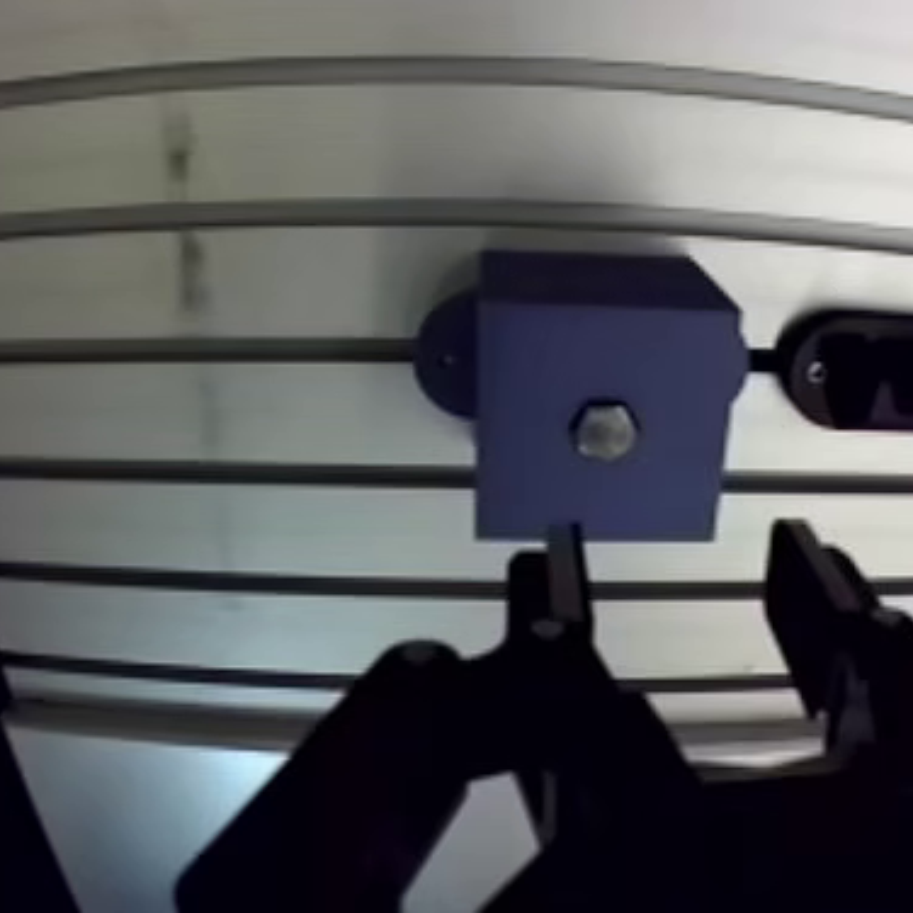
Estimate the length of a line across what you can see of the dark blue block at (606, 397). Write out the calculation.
True size ~ 7.5 cm
Edges: (477, 397), (734, 397)
Apparent size = 734 - 477 = 257 px
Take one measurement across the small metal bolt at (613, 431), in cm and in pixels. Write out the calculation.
True size ~ 1.8 cm
Edges: (574, 431), (637, 431)
Apparent size = 637 - 574 = 63 px
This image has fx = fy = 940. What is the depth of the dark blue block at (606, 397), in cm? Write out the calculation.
Depth = focal length * true size / apparent size = 940 * 7.5 / 257 = 27.4 cm
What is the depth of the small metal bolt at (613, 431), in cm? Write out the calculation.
Depth = focal length * true size / apparent size = 940 * 1.8 / 63 = 26.9 cm
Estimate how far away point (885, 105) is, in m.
0.30
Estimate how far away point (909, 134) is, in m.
0.30
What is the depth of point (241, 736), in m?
0.40
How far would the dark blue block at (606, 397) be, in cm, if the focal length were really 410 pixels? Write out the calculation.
Depth = focal length * true size / apparent size = 410 * 7.5 / 257 = 12.0 cm
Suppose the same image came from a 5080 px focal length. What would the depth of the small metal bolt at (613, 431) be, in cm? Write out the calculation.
Depth = focal length * true size / apparent size = 5080 * 1.8 / 63 = 145.1 cm
